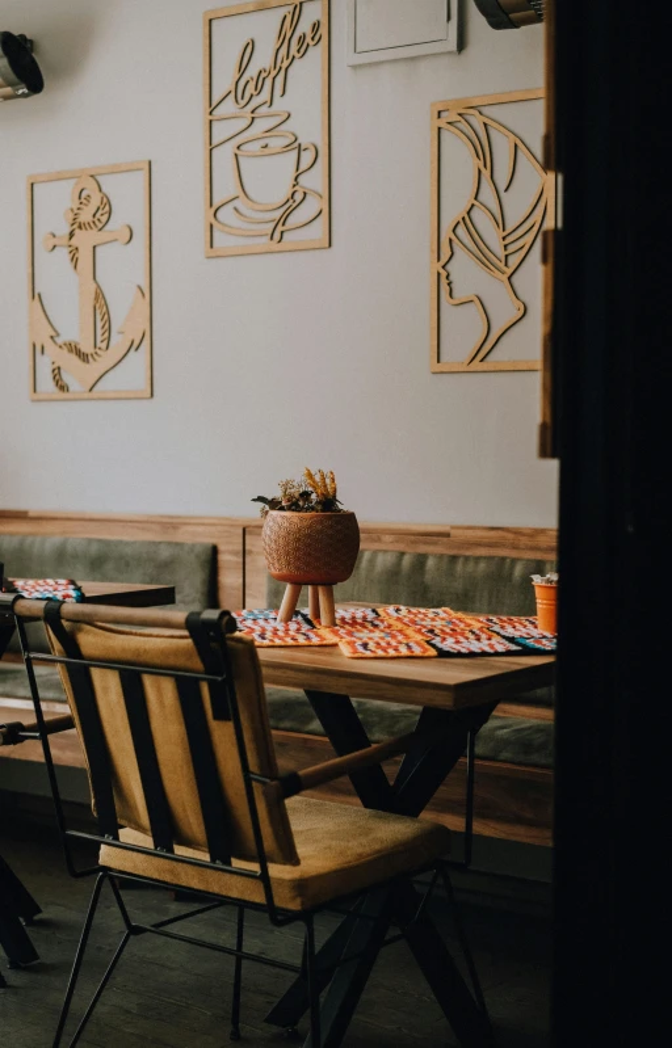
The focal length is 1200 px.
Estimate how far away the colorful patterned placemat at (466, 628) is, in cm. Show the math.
Edges: (390, 624), (555, 640)
Real size ≈ 33.8 cm
Size in pixels = √((555 − 390)² + (640 − 624)²) = 166 px
Depth = focal length × real size ÷ size in pixels = 1200 × 33.8 ÷ 166 = 244.3 cm
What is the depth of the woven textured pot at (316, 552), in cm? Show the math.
Edges: (262, 548), (359, 548)
Real size ≈ 20.0 cm
Size in pixels = 359 − 262 = 97 px
Depth = focal length × real size ÷ size in pixels = 1200 × 20.0 ÷ 97 = 247.4 cm
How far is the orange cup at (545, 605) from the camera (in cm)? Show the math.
Edges: (546, 583), (547, 633)
Real size ≈ 10.5 cm
Size in pixels = √((547 − 546)² + (633 − 583)²) = 50 px
Depth = focal length × real size ÷ size in pixels = 1200 × 10.5 ÷ 50 = 252.0 cm
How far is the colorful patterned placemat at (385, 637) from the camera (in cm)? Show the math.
Edges: (319, 628), (436, 653)
Real size ≈ 23.1 cm
Size in pixels = √((436 − 319)² + (653 − 628)²) = 120 px
Depth = focal length × real size ÷ size in pixels = 1200 × 23.1 ÷ 120 = 231.0 cm
